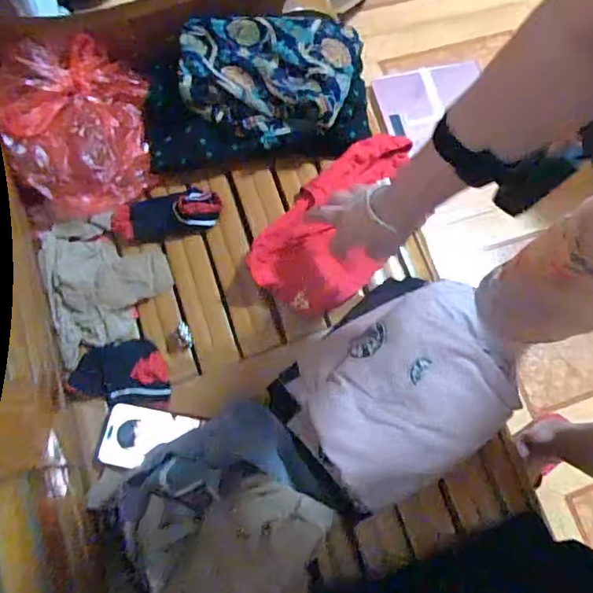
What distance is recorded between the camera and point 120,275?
2.296ft

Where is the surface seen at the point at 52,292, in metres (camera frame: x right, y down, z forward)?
(-0.321, -0.005, 0.670)

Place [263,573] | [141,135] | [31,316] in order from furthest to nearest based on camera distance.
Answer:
[141,135] > [31,316] > [263,573]

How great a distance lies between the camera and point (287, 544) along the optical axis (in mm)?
558

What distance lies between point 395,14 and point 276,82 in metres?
0.68

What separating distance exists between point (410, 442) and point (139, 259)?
0.43m

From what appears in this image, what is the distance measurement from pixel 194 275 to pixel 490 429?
42.9 centimetres

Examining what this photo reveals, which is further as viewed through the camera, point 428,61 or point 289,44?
point 428,61

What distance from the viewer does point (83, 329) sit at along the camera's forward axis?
670 mm

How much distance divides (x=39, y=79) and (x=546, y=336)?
81.2cm

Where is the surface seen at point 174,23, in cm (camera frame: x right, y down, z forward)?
(-17.6, -39.4, 73.9)

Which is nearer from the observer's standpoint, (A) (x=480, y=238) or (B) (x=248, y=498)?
(B) (x=248, y=498)

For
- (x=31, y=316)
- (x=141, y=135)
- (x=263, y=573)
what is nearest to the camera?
(x=263, y=573)

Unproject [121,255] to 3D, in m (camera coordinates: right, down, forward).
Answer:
(-0.243, -0.056, 0.709)

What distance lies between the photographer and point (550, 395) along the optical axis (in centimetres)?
97.0

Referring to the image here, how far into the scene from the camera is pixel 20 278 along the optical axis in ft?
2.16

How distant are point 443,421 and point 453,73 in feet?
2.79

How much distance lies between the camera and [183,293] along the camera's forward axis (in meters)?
0.71

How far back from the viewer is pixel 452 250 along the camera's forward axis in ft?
3.50

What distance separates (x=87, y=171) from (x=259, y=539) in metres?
0.52

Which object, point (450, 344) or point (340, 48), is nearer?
point (450, 344)

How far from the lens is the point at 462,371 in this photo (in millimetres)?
575

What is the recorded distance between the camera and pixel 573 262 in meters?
0.56
